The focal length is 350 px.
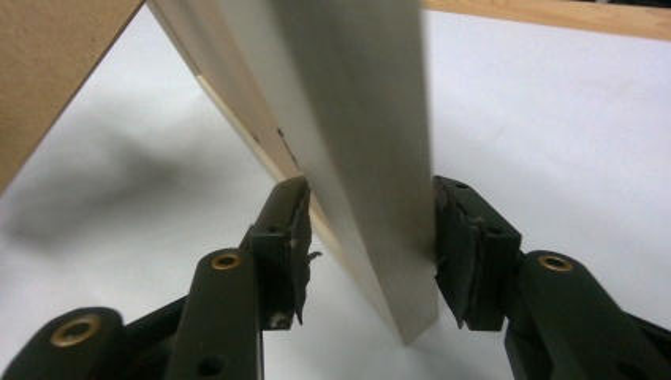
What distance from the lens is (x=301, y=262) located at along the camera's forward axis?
8.1cm

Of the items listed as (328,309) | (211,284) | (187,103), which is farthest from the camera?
(187,103)

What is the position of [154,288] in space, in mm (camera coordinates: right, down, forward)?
(-88, 49, 167)

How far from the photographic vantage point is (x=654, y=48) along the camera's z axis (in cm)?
21.8

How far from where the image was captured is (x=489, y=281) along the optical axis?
7.3cm

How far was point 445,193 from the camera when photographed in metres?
0.090

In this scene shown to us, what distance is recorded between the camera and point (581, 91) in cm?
20.5

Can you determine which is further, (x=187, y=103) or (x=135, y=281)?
(x=187, y=103)

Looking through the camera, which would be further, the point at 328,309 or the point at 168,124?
the point at 168,124

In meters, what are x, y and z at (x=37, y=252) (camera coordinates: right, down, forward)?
(-0.173, 0.037, 0.198)

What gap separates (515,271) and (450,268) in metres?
0.017

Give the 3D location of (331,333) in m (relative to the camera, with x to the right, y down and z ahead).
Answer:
(-0.001, 0.058, 0.139)

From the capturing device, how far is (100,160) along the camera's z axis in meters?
0.247

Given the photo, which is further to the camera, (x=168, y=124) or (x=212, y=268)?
(x=168, y=124)

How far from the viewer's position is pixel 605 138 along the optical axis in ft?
0.587

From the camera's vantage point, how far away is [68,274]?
0.183m

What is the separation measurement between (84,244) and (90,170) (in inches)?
2.79

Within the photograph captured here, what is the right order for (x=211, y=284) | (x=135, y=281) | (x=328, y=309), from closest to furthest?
(x=211, y=284), (x=328, y=309), (x=135, y=281)

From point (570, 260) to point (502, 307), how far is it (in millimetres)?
17

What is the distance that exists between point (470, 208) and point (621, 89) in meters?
0.191

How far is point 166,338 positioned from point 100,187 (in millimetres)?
206

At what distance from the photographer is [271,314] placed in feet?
0.247

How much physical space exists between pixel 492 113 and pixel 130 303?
22.2cm
